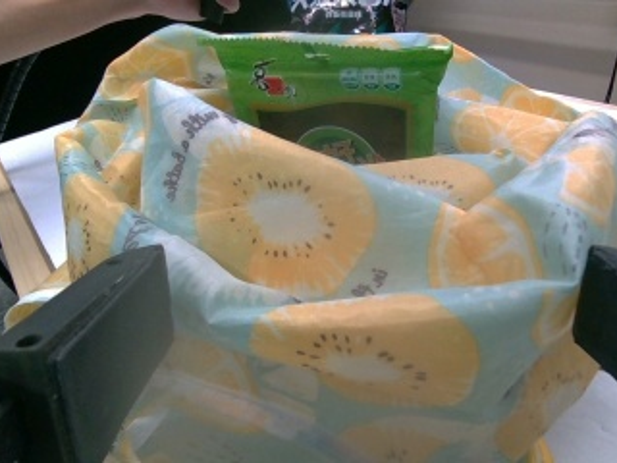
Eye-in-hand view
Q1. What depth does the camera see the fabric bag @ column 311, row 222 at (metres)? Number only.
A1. 0.101

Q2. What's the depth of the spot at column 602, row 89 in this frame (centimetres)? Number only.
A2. 129.5

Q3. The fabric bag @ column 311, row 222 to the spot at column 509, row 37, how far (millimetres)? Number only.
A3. 1651

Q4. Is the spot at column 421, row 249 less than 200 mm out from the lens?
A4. yes

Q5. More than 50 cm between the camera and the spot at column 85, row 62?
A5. yes

